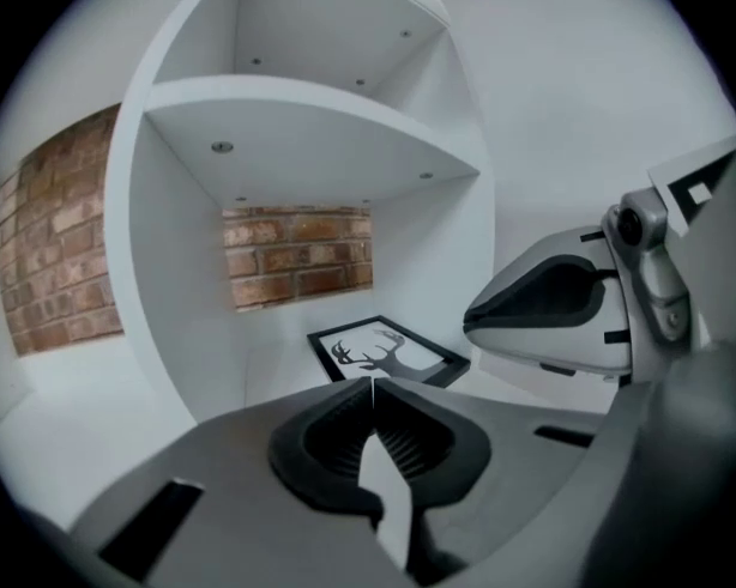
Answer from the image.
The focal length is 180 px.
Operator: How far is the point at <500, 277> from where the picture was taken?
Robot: 11.2 cm
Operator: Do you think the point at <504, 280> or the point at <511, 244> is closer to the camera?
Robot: the point at <504, 280>
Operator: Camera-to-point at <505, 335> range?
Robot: 9.0 cm
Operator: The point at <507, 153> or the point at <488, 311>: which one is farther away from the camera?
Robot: the point at <507, 153>
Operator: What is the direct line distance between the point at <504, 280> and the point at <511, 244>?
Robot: 32.8 cm
